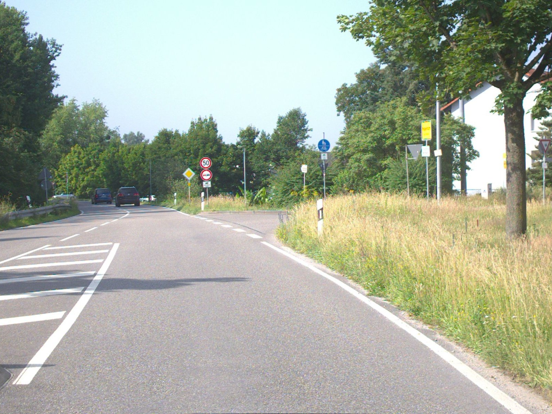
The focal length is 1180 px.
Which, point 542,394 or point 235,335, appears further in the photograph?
point 235,335

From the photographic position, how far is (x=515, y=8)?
19153 millimetres

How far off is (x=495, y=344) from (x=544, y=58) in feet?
39.8

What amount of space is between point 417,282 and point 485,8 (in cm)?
1015

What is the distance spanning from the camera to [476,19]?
2090 centimetres

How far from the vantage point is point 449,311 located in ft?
40.3

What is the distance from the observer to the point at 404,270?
49.8ft

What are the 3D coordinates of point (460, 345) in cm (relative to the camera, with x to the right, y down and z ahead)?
(160, 119, 1028)

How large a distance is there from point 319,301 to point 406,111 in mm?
50030

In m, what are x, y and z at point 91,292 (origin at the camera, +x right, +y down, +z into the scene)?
(-2.26, 1.04, 14.44)

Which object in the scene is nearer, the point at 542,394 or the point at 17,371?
the point at 542,394

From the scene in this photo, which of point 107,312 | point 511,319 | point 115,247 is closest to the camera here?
point 511,319

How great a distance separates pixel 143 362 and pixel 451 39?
1367 cm

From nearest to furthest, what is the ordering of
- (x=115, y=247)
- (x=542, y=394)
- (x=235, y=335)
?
1. (x=542, y=394)
2. (x=235, y=335)
3. (x=115, y=247)

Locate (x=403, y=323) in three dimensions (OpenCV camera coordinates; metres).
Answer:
(1.28, 1.15, 11.83)

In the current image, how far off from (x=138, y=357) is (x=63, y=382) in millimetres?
1194

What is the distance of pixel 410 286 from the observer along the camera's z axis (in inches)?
564

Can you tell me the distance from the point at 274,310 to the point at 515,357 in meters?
3.93

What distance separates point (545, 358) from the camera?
8843mm

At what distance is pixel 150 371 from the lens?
901cm

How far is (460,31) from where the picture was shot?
21.3 m

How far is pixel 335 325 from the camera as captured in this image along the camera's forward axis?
11459 mm

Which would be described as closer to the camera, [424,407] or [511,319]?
[424,407]
